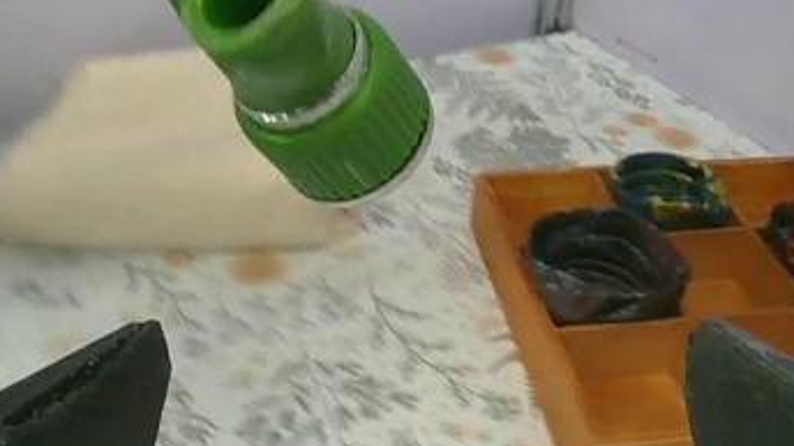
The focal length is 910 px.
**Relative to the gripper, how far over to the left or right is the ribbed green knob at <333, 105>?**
Left 1.4 centimeters

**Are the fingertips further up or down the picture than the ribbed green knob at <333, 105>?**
Down

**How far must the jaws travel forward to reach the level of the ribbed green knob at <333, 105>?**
Approximately 2.6 centimeters

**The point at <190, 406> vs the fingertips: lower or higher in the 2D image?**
Lower

